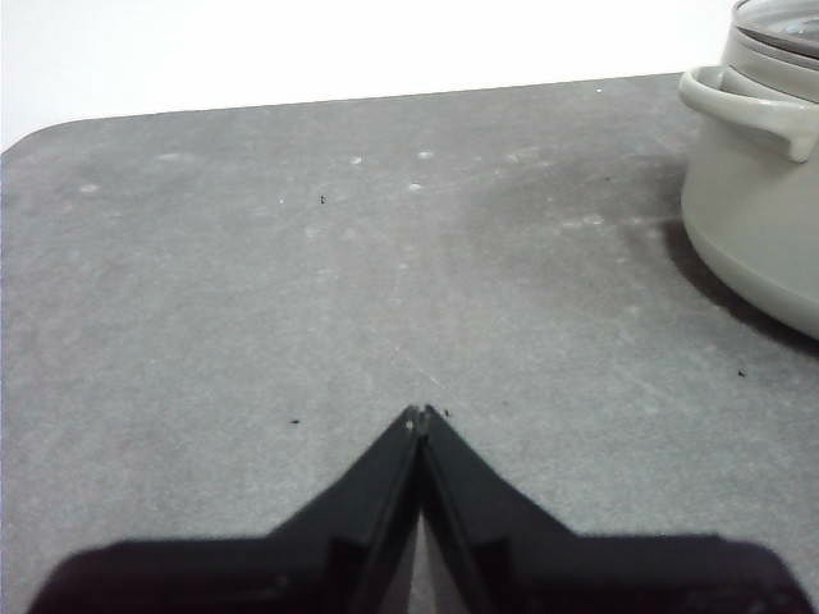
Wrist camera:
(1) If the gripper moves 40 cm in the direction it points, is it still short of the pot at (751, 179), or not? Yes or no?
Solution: No
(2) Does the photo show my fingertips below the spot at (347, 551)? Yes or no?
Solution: No
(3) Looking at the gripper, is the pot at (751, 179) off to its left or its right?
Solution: Right
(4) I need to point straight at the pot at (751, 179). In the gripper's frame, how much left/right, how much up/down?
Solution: 15.9 cm to the right / 3.0 cm up
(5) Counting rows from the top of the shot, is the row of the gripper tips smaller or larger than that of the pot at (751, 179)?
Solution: Larger
